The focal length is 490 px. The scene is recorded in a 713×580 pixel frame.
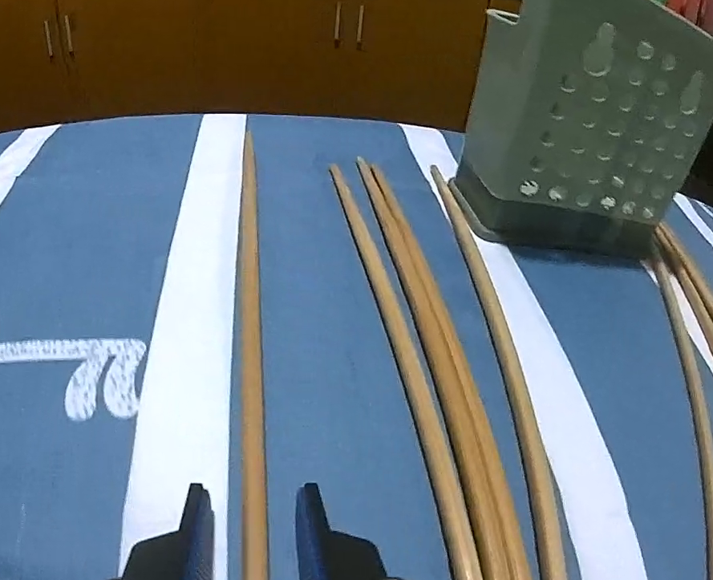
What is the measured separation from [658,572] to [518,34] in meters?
0.214

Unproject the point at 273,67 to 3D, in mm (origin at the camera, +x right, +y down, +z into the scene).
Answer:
(-199, -623, 1258)

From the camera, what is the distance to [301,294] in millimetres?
191

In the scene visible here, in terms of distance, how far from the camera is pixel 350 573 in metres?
0.081

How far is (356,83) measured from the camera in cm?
132.8

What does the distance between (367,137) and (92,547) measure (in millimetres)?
284

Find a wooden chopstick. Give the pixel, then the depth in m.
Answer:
(249, 338), 0.167 m

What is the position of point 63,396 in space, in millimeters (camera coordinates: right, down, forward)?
(-94, 32, 136)

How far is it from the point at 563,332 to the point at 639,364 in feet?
0.141

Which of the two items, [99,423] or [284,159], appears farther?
[284,159]

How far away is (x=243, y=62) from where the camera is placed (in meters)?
1.229

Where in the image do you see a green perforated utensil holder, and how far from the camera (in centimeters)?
(596, 122), 20.8 centimeters

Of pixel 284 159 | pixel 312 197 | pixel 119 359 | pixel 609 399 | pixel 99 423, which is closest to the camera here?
pixel 99 423

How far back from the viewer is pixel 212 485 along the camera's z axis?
0.408ft

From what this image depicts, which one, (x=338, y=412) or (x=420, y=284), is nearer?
(x=338, y=412)

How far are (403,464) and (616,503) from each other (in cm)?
8.1

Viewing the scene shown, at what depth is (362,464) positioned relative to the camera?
0.456ft

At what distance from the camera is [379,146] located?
1.015 feet

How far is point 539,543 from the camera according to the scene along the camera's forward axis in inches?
4.97
